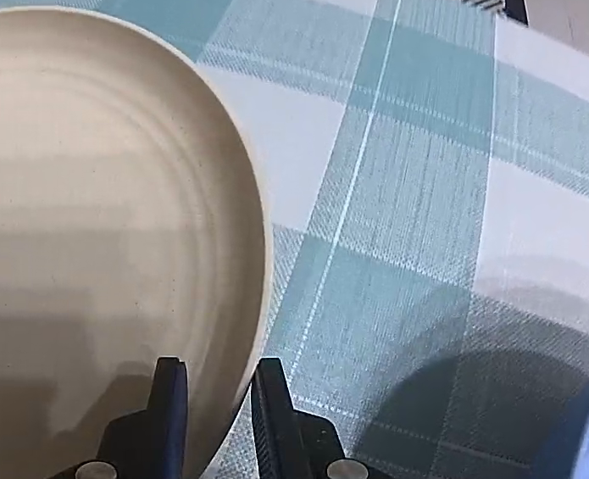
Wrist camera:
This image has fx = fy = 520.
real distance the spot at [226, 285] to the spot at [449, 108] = 18 cm
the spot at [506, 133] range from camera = 26 cm
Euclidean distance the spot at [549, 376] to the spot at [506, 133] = 13 cm
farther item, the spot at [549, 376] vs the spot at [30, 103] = the spot at [549, 376]
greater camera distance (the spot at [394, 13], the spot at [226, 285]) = the spot at [394, 13]
